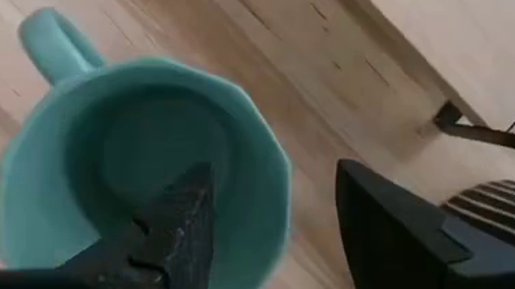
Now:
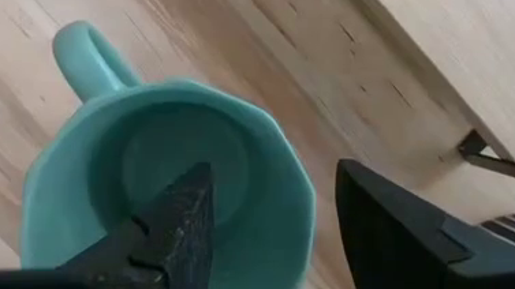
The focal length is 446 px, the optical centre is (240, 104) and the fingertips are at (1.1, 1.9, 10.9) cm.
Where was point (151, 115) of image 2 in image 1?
[127, 98]
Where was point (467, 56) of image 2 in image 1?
[437, 27]
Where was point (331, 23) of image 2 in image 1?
[303, 4]
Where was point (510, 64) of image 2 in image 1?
[478, 33]
